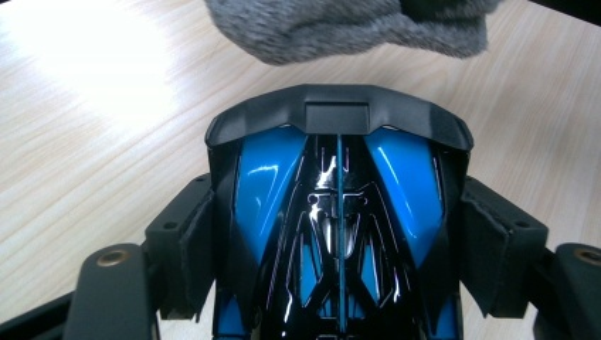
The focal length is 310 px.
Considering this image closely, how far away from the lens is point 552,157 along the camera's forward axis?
22.8 cm

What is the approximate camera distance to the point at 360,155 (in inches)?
2.96

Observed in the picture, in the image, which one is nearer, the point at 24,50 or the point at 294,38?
the point at 294,38

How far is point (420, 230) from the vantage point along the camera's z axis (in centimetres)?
7.3

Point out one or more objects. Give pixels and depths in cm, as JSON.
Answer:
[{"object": "blue-black shoe", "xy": [333, 213], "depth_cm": 7.5}]

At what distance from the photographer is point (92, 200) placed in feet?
0.60

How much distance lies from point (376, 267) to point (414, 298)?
0.01 m

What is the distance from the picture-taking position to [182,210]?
2.78 inches

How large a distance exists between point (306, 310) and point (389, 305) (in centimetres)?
2.0

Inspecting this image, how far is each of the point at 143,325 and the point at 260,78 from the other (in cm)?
22.9

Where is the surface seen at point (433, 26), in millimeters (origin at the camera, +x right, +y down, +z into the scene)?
(70, -76, 161)

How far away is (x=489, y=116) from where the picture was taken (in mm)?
247

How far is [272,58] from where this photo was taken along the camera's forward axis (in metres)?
0.16

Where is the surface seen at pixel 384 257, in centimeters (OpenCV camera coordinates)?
(2.0, 2.1, 7.4)

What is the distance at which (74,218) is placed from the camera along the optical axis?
6.98 inches

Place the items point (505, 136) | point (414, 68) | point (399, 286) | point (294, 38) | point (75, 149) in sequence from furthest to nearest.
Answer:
point (414, 68), point (505, 136), point (75, 149), point (294, 38), point (399, 286)

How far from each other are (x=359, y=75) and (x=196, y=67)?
5.38 inches

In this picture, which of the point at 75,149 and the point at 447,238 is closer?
the point at 447,238
